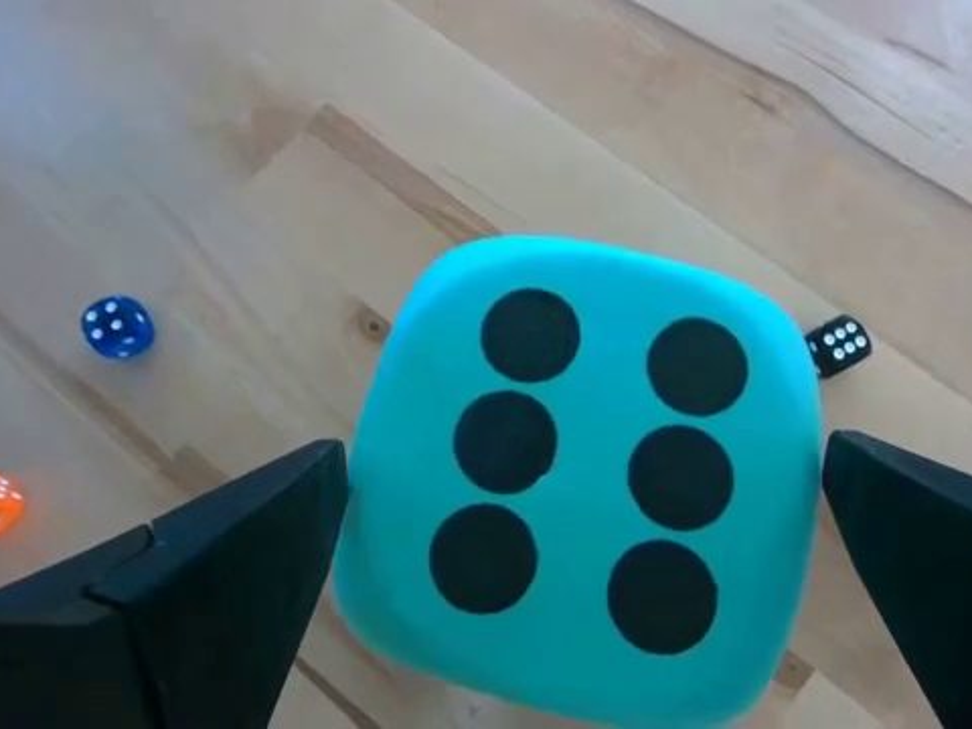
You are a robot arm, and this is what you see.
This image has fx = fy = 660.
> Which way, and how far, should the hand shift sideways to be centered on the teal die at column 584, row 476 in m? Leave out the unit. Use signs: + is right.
-0.003
